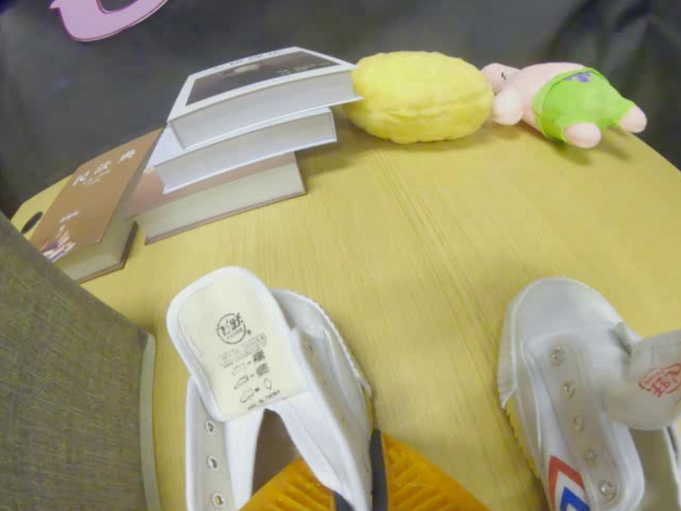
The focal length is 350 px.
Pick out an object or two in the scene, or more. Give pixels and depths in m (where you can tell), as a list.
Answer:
- yellow plush [418, 96]: 0.297 m
- storage box [30, 410]
- wooden table [441, 231]: 0.266 m

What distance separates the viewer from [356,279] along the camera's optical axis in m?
0.24

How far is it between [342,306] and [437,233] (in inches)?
4.00

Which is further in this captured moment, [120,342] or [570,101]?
[570,101]

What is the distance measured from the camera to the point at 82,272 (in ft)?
0.92

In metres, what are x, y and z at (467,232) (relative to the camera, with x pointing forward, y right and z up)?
(0.261, 0.099, 0.023)

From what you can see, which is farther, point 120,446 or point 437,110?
point 437,110

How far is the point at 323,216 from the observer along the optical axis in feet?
0.97

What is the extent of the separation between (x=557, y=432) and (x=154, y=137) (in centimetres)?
55.9

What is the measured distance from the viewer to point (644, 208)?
0.26m

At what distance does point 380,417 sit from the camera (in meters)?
0.17

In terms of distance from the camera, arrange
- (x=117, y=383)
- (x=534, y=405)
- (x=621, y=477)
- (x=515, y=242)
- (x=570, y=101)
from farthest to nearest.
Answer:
1. (x=570, y=101)
2. (x=515, y=242)
3. (x=117, y=383)
4. (x=534, y=405)
5. (x=621, y=477)

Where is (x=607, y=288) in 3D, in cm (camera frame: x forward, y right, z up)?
(20.7, 20.3, -2.0)

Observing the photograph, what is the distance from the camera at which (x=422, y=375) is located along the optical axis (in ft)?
0.62

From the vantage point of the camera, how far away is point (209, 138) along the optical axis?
0.899ft

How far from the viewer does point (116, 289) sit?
27.0 centimetres

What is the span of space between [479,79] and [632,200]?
22.1 centimetres

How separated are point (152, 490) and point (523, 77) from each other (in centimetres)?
60.0
